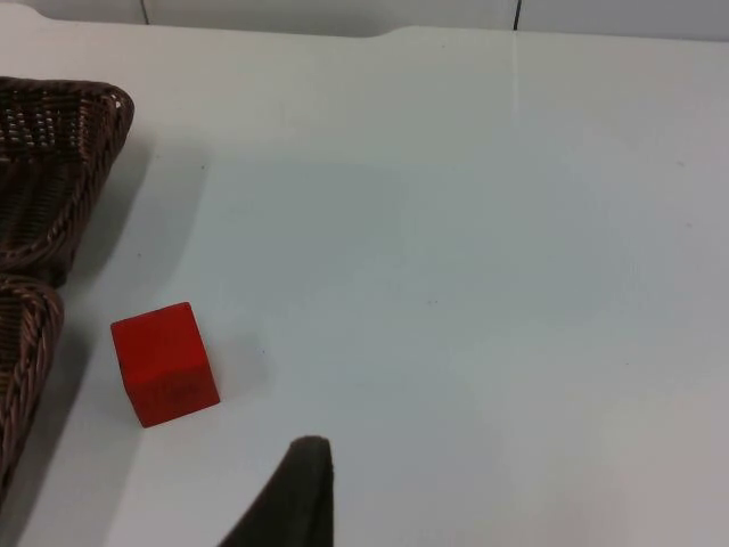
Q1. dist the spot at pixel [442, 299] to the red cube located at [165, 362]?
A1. 19.6 centimetres.

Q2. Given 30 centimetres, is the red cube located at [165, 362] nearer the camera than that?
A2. No.

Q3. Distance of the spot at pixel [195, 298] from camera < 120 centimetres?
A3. Yes.

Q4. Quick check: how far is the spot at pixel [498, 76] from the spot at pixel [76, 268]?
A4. 41.9 centimetres.

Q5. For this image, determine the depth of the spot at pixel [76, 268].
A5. 51.1 centimetres.

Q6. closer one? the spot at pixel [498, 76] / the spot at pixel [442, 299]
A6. The spot at pixel [442, 299].

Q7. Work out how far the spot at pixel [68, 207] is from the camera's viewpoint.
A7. 45.4 centimetres.

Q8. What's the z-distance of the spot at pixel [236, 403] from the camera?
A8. 43.6 centimetres.

